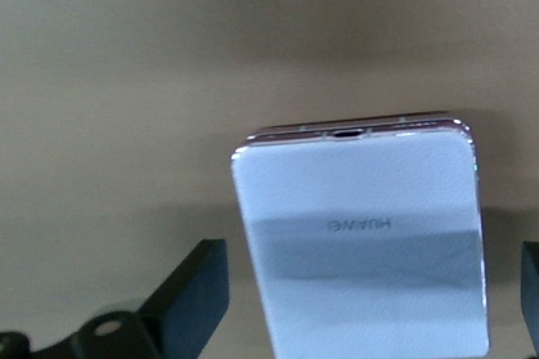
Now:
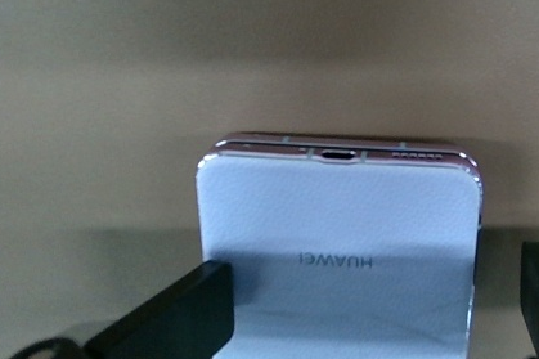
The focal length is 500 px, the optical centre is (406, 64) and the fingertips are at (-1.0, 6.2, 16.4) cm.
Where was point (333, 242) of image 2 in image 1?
[354, 208]
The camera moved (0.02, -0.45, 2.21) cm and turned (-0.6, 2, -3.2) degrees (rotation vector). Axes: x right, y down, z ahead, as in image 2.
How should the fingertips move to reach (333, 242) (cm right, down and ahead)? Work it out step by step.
Match in image 1: (354, 208)
Lens distortion: small
Corrected for the turn = (354, 208) rotated by (0.6, -2, 3.2) degrees = (329, 199)
Parallax in y = 199 - 242 = -43 px
Pixels from centre = 199 - 64 = 135 px
Depth = (focal length * move down - pixels from centre * move ahead) / parallax = (500 * (-0.45) - 135 * 2.21) / (-43) = (-225 - 298.35) / (-43) = -523.35 / (-43) = 12.2 cm
Right of the camera = (x - centre x) * depth / focal length = (333 - 406) * 12.2 / 500 = -1.8 cm
Down from the camera = (y - centre y) * depth / focal length = (242 - 64) * 12.2 / 500 = 4.3 cm
From the fingertips = (right, down, depth) - fingertips = (-1.8, 4.3, 12.2) - (-1.0, 6.2, 16.4) = (-0.8, -1.9, -4.2) cm
Between the fingers? no
